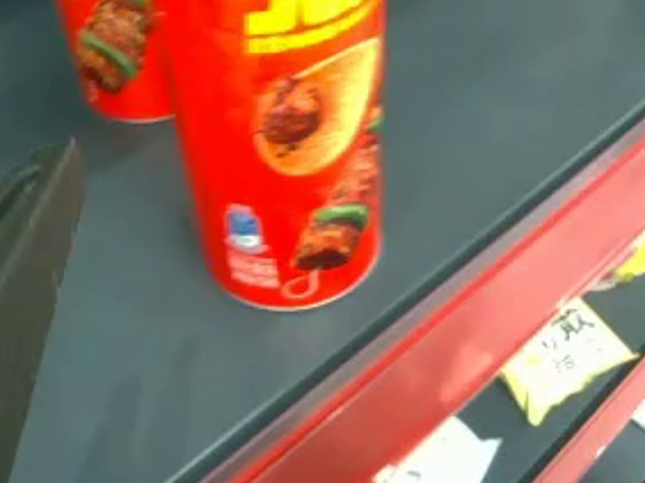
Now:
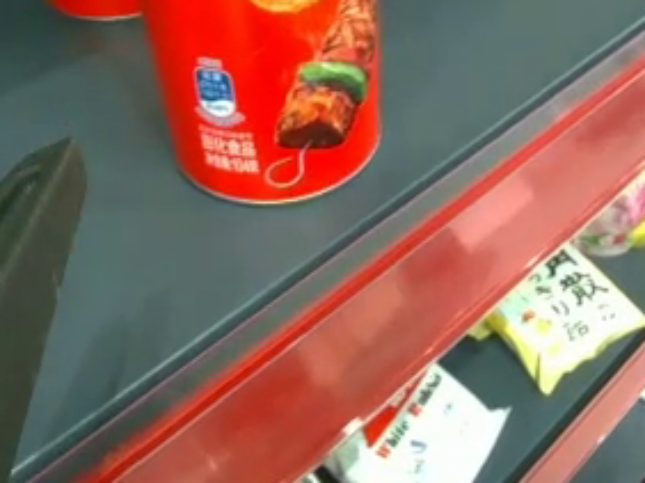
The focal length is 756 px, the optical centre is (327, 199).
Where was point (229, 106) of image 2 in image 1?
[255, 239]
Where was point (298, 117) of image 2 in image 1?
[312, 247]
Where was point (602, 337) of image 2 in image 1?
[588, 371]
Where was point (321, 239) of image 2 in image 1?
[330, 343]
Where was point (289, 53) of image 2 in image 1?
[305, 202]
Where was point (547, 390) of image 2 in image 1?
[536, 421]
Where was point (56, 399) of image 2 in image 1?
out of view
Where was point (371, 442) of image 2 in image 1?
hidden
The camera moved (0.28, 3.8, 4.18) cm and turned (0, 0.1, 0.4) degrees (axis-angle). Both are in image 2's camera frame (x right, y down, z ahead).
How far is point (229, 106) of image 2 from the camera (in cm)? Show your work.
Match in image 1: (255, 239)
Lens distortion: small
Without the rotation = (255, 239) rotated by (0, -0.1, -0.4) degrees = (254, 240)
Disparity in y = 240 − 106 = 134 px
Pixels from centre = 240 − 199 = 41 px
Depth = (focal length × move down − pixels from centre × move ahead) / disparity = (756 × 3.8 − 41 × 4.18) / 134 = (2872.8 − 171.38) / 134 = 2701.42 / 134 = 20.2 cm
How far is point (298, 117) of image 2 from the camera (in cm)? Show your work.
Match in image 1: (312, 247)
Lens distortion: small
Without the rotation = (312, 247) rotated by (0, -0.1, -0.4) degrees = (311, 247)
Disparity in y = 247 − 117 = 130 px
Pixels from centre = 247 − 199 = 48 px
Depth = (focal length × move down − pixels from centre × move ahead) / disparity = (756 × 3.8 − 48 × 4.18) / 130 = (2872.8 − 200.64) / 130 = 2672.16 / 130 = 20.6 cm
